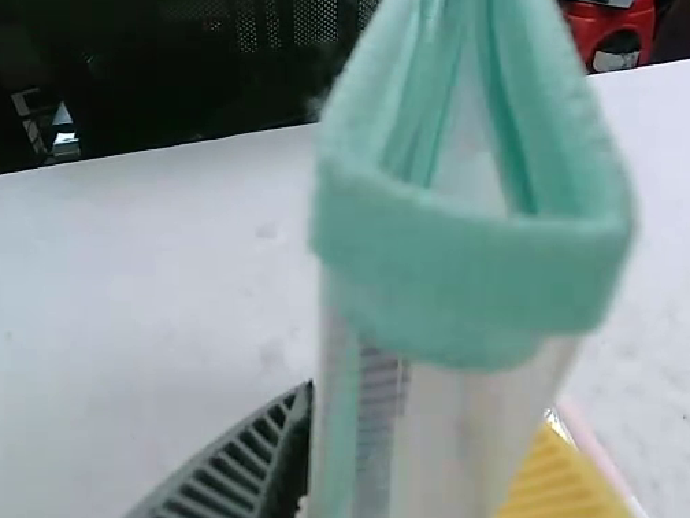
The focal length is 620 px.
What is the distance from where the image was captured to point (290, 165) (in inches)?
17.38

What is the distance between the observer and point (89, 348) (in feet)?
1.039

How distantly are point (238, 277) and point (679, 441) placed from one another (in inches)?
9.32

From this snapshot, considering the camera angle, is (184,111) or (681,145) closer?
(681,145)

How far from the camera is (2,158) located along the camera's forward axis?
4.386 feet

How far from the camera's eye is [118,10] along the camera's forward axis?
0.525 meters

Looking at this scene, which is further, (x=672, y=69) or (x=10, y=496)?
(x=672, y=69)

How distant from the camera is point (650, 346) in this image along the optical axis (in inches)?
12.33

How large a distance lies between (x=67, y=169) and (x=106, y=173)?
1.10 inches

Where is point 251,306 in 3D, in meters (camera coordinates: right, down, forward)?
(-0.051, 0.026, 0.338)

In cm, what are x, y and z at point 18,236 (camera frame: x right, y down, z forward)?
(-20.0, -1.4, 38.5)

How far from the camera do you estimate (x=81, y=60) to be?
0.572 metres

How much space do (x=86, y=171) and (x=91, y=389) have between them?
0.644 ft

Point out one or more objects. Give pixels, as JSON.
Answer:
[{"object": "pouch", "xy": [464, 263]}]

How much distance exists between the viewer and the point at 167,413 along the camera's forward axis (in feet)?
0.938

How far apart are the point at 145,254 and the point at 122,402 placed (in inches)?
4.23

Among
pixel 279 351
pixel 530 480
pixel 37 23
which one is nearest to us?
pixel 530 480

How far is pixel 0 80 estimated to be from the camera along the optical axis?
4.546 ft
